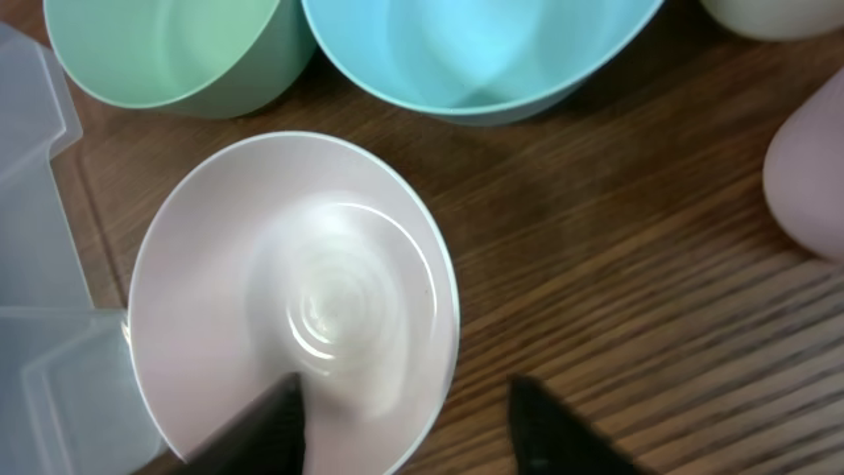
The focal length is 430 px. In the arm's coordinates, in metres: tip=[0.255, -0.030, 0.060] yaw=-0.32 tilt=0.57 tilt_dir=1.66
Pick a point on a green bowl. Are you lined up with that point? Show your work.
Green bowl: pixel (173, 54)
Going straight down, the gripper lands at: (464, 342)
Error right in the image: about -0.144 m
Error up in the image: about 0.132 m
Image right, in the arm's axes = (cos(yaw), sin(yaw)) = (cos(-0.32), sin(-0.32)) = (0.949, -0.315)
Image up, in the arm's axes = (-sin(yaw), cos(yaw)) = (0.315, 0.949)
Move = error right * image right + error up * image up = -0.144 * (0.949, -0.315) + 0.132 * (0.315, 0.949) = (-0.095, 0.171) m
New position = tip + move = (0.255, -0.030) + (-0.095, 0.171) = (0.160, 0.141) m
Distance to move = sqrt((-0.095)^2 + 0.171^2) = 0.196 m
Lined up (within 0.02 m)? 0.196 >= 0.02, so no
